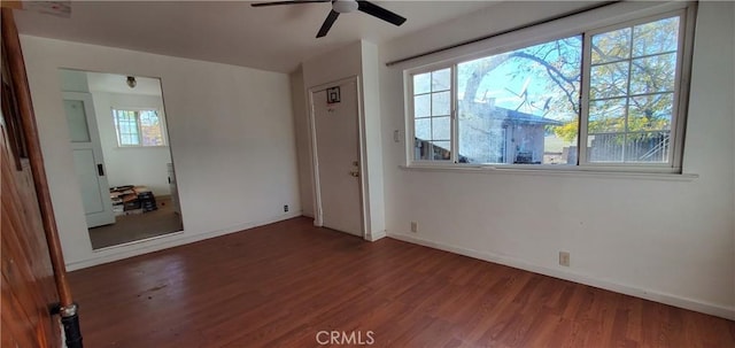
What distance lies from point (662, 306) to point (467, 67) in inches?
95.6

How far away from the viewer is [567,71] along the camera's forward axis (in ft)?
7.76

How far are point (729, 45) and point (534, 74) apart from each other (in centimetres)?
107

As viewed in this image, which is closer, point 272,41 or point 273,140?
point 272,41

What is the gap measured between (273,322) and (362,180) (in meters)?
1.92

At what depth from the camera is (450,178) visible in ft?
10.2

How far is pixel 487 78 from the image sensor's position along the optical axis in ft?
9.28

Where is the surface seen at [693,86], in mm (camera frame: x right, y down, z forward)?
(2043, -548, 1834)

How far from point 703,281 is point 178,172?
5.06 m

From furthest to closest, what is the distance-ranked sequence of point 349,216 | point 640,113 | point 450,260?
point 349,216 → point 450,260 → point 640,113

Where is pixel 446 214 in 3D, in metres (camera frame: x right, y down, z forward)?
(0.86, 0.44, 3.19)

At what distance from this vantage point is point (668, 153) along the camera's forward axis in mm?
1995

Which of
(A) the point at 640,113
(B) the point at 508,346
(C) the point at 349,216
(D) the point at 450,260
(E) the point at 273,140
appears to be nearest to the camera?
(B) the point at 508,346

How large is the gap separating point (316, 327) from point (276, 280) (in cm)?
87

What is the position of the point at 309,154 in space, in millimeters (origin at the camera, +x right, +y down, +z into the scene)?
(-883, -297, 4449)

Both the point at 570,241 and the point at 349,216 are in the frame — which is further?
the point at 349,216

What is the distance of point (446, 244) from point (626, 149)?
1.78m

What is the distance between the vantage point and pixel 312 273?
2.83m

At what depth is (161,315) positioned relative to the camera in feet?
7.31

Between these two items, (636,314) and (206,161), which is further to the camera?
(206,161)

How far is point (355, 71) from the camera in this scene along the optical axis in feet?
11.4

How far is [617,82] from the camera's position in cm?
214

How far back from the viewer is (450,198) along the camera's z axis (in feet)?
10.3
